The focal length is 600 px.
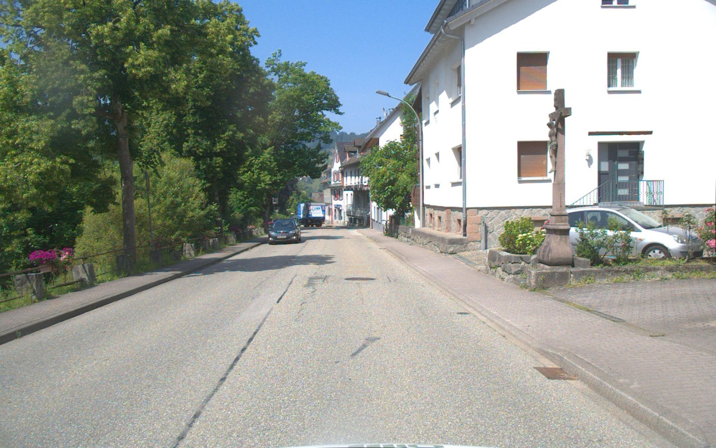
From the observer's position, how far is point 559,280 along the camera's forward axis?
39.7 feet

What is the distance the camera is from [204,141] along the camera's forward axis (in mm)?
33718

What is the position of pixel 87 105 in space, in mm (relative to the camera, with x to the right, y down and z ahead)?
(-6788, -2690, 14791)

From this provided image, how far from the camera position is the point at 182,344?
24.8 ft

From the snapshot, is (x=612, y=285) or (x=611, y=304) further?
(x=612, y=285)

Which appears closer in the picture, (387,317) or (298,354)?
(298,354)

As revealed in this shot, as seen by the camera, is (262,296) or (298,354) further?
(262,296)

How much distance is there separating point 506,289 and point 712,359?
6592 millimetres

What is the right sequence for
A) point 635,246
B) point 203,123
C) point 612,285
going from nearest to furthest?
point 612,285 < point 635,246 < point 203,123

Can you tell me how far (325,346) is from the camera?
7.28 metres

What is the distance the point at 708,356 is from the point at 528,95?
16.3 metres

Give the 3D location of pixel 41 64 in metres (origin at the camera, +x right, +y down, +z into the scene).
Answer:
(-8.02, -3.70, 15.01)

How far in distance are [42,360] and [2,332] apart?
2.08 meters

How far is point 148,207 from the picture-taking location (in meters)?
24.3

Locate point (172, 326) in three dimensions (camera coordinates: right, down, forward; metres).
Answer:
(-2.87, 1.51, 9.02)

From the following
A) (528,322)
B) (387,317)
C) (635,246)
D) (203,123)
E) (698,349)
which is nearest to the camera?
(698,349)

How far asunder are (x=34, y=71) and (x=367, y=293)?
994 centimetres

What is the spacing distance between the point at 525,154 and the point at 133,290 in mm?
14037

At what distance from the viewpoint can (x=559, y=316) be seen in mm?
9208

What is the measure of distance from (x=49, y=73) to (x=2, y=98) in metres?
1.25

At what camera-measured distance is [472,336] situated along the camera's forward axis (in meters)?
8.00

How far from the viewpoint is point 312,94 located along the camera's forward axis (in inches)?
2409

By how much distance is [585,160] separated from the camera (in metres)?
20.8
